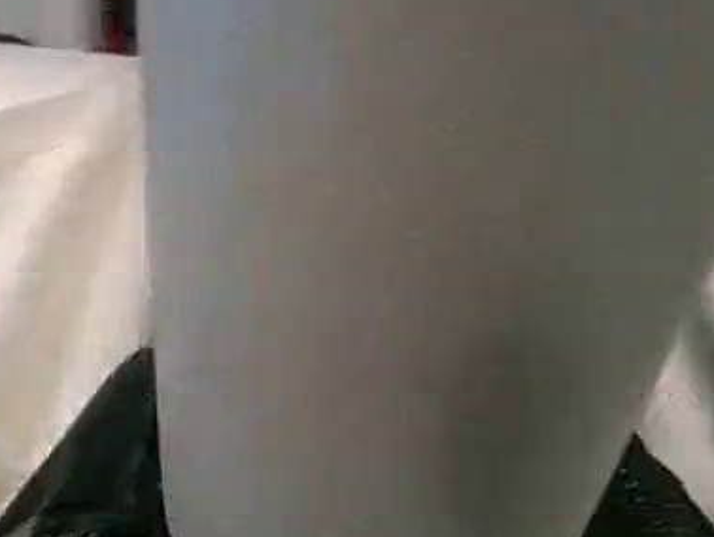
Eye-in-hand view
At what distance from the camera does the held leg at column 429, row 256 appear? 4.8 cm
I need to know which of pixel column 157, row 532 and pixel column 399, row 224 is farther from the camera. pixel column 157, row 532
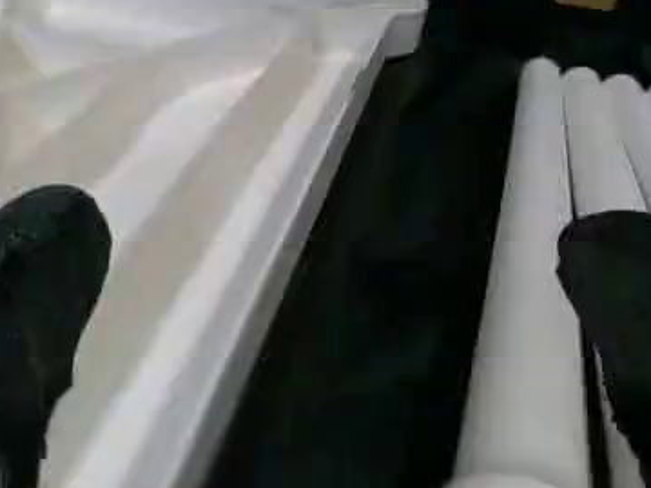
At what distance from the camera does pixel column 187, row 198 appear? 33.8 cm
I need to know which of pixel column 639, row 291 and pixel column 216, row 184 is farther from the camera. pixel column 216, row 184
